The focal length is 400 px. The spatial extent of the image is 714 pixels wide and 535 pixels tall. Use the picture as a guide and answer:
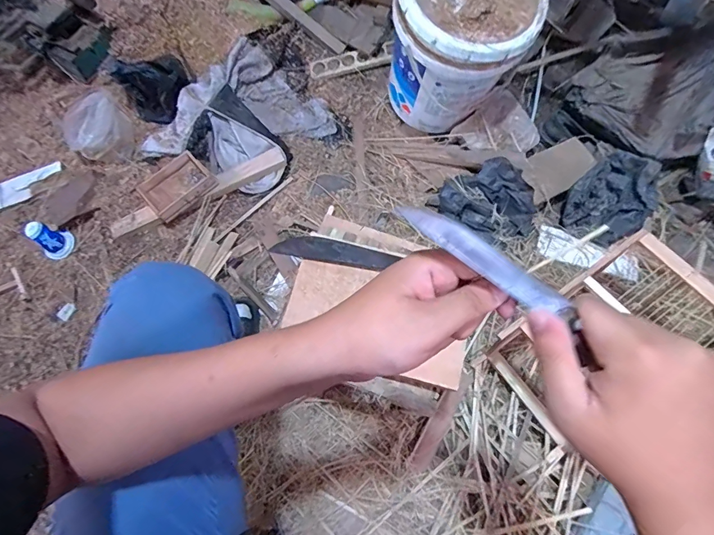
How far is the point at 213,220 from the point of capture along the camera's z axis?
0.99 metres

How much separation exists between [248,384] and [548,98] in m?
1.21

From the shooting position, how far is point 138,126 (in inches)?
40.83

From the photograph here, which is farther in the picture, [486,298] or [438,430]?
[438,430]

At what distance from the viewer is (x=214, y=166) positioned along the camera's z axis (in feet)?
3.34

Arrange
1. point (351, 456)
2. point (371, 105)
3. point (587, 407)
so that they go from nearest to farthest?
point (587, 407), point (351, 456), point (371, 105)

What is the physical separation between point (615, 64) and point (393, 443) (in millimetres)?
1103

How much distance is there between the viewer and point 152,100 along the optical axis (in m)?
1.02

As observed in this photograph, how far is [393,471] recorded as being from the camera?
777 mm

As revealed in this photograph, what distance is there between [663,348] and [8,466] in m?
0.41

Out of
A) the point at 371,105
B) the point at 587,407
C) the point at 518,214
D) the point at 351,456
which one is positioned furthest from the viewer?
the point at 371,105

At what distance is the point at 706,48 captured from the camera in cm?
93.5

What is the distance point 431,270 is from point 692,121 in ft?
3.47

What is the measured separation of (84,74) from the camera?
1.11 metres

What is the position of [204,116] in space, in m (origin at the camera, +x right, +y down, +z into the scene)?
(-0.377, -0.374, 0.986)

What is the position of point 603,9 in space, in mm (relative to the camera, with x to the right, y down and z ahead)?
(692, -726, 1120)

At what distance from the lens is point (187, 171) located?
100.2 centimetres

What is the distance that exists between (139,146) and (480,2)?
851 millimetres

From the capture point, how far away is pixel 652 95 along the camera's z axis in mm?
990

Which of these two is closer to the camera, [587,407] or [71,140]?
[587,407]

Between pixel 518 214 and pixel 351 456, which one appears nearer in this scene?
pixel 351 456

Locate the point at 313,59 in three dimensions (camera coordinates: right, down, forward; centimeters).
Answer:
(-12.4, -59.4, 113.7)

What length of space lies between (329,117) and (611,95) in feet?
2.36
